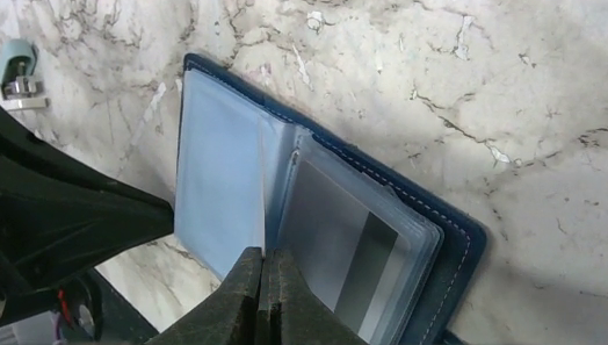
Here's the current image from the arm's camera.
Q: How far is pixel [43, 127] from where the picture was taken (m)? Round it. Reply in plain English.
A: In this image, the depth of pixel [43, 127] is roughly 0.44m.
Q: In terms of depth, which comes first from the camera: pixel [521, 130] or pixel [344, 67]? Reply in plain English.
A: When pixel [521, 130] and pixel [344, 67] are compared by distance to the camera, the closer is pixel [521, 130].
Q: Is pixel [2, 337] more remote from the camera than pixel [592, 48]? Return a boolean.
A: True
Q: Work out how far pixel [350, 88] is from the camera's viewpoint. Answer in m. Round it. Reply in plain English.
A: From the viewpoint of this photo, pixel [350, 88] is 0.17m away.
